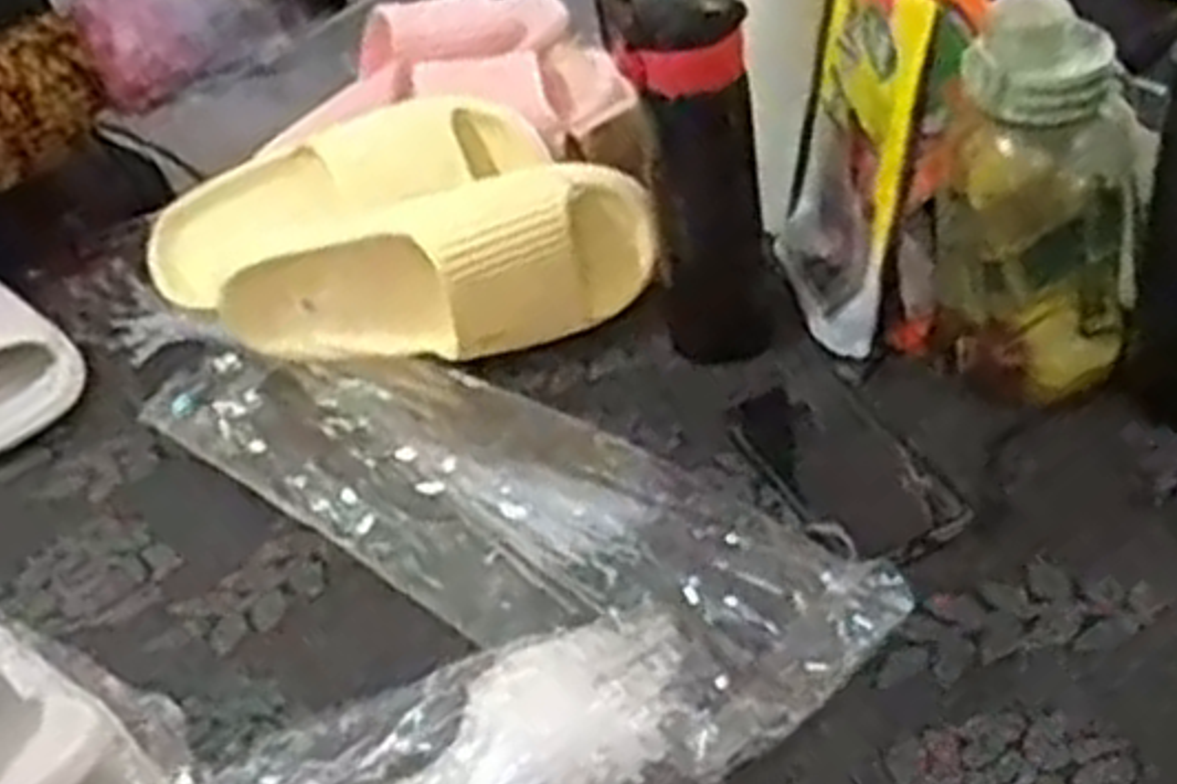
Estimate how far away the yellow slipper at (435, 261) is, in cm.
89.4
